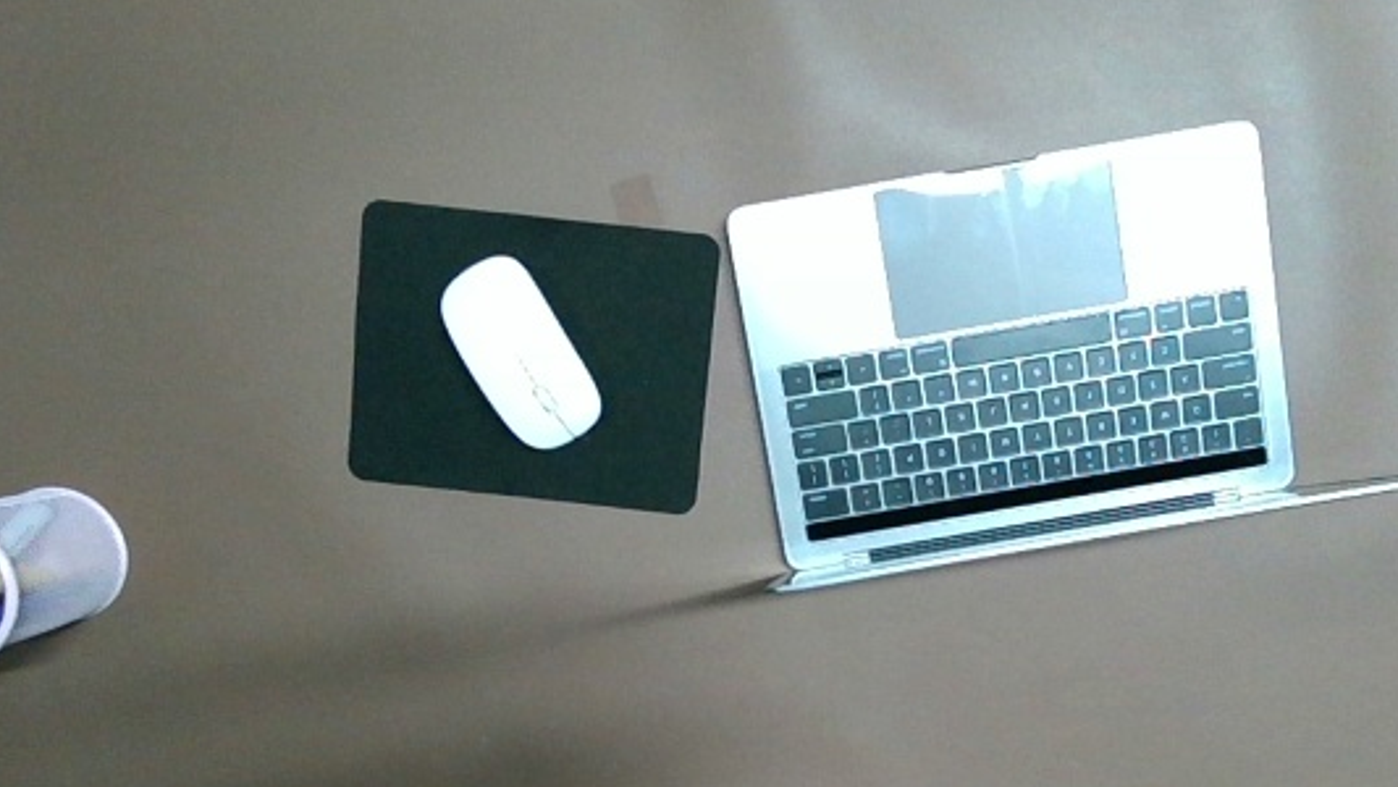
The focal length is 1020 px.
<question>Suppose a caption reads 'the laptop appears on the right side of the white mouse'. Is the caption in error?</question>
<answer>no</answer>
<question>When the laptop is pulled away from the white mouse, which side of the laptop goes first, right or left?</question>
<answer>right</answer>
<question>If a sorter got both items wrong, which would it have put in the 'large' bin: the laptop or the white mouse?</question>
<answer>the white mouse</answer>
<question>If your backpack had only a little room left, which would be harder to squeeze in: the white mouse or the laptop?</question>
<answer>the laptop</answer>
